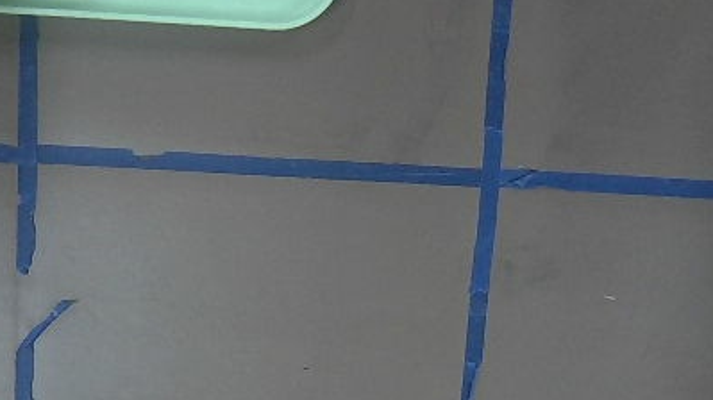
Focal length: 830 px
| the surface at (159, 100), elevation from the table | 0.0 cm |
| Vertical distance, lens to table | 44.2 cm |
